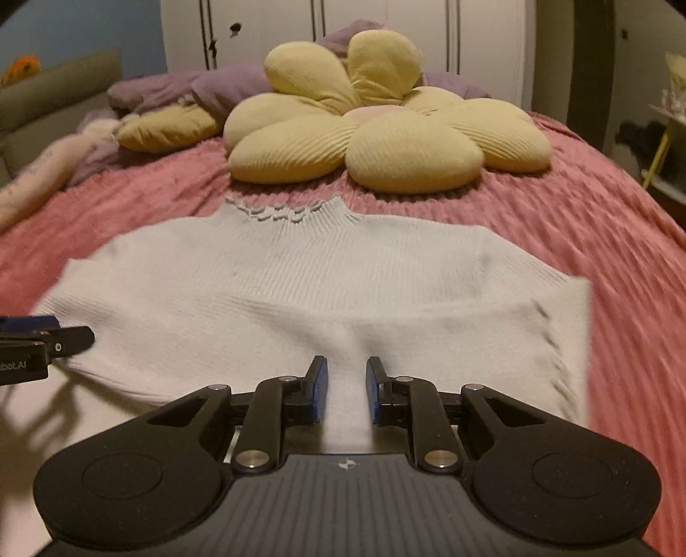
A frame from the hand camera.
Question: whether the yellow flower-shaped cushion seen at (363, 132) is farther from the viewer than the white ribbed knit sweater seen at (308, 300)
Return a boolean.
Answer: True

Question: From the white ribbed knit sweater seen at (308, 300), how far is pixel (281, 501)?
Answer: I get 14.7 cm.

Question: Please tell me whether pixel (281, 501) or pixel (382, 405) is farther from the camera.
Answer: Pixel (382, 405).

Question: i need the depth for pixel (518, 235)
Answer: Looks like 22.7 cm.

